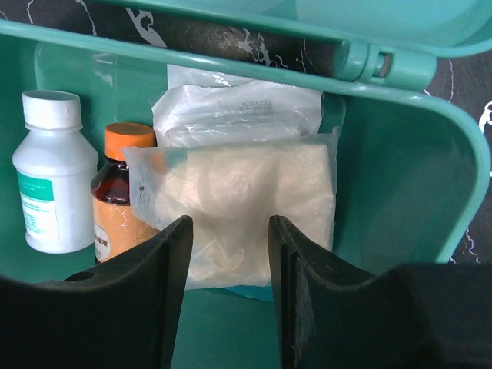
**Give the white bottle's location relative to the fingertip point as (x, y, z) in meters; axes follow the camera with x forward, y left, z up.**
(0.021, 0.101, 0.032)

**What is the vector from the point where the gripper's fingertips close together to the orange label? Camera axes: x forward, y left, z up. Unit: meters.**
(0.034, 0.070, -0.010)

